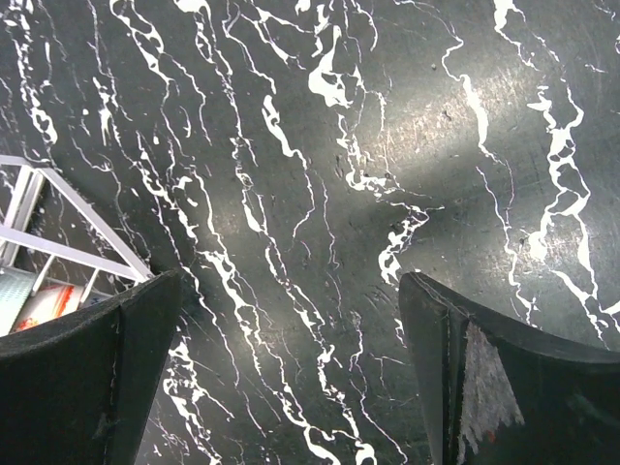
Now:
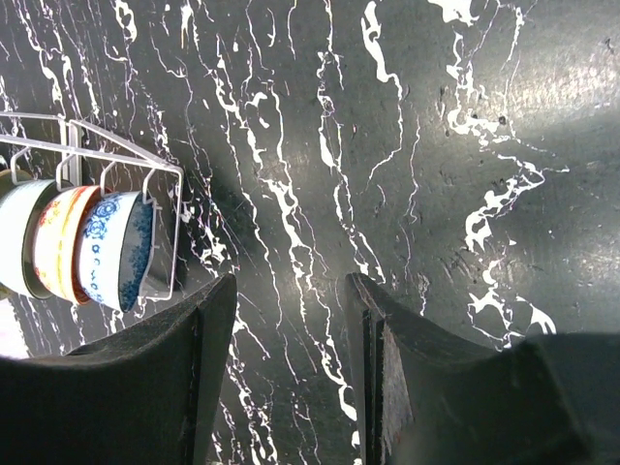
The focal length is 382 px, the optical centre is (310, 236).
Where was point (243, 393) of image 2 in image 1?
[214, 461]
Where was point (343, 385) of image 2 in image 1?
[307, 426]
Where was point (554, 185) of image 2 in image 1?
[436, 220]
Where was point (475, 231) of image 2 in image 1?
[387, 266]
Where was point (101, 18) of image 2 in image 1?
[17, 126]
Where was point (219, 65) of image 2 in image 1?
[142, 157]
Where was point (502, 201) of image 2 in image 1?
[402, 239]
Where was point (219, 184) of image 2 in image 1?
[159, 262]
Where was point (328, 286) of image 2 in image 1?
[276, 337]
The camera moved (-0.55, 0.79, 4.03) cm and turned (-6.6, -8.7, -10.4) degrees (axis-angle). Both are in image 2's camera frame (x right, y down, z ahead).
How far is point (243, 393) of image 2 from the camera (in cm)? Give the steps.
Match in image 1: (214, 461)
Lens distortion: small
Without the rotation = (214, 461) rotated by (6.6, 8.7, 10.4) degrees = (246, 386)
Shift in y = 386 - 393 = -7 px, too small to triangulate
Depth by eye ≈ 42.4 cm
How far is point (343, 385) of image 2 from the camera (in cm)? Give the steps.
Match in image 1: (307, 426)
Lens distortion: small
Without the rotation = (307, 426) rotated by (6.6, 8.7, 10.4) degrees = (335, 376)
Shift in y = 376 - 385 = -9 px, too small to triangulate
Depth by eye ≈ 34.6 cm
